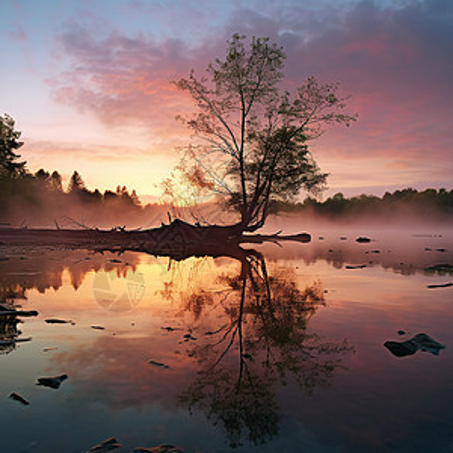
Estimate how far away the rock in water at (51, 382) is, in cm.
375.9
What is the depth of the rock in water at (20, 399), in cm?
339.6
